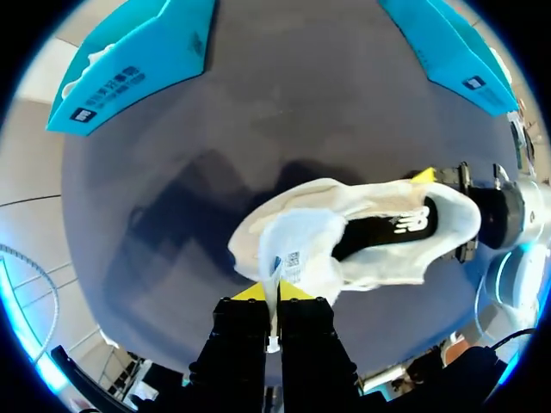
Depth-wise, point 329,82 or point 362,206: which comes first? Point 362,206.
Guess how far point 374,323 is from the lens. 0.239 m.
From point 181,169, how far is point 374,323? 0.402 m.
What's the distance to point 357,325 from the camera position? 0.241 m.
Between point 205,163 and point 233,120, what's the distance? 0.070 m.
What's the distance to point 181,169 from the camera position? 0.228 m.
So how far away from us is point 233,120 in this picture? 0.216 m.
